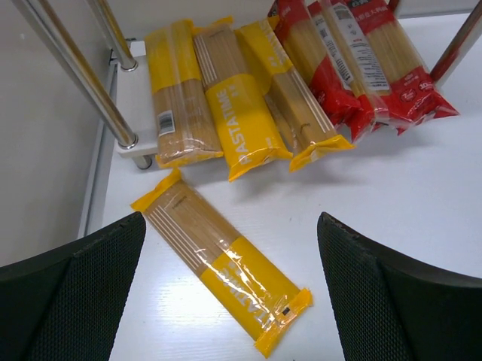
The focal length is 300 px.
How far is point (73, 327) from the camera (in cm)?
8.7
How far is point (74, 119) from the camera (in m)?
0.515
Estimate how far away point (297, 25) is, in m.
0.452
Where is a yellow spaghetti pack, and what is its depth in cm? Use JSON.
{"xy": [253, 289], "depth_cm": 37.3}
